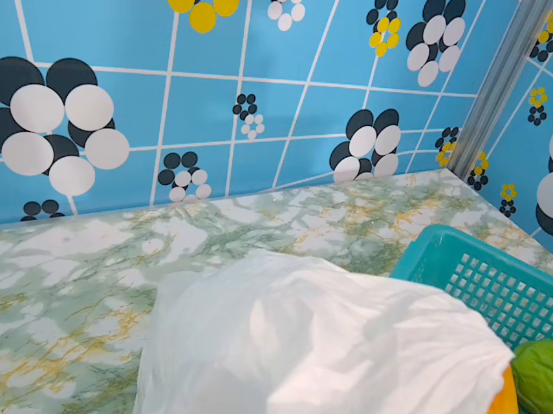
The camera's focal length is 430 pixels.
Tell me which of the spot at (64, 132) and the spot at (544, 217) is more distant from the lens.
The spot at (544, 217)
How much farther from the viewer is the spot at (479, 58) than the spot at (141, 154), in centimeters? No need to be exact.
19 centimetres
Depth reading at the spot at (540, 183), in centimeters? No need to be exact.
77 centimetres
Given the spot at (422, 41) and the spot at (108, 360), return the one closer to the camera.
The spot at (108, 360)
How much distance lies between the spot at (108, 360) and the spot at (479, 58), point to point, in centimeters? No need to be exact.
73 centimetres
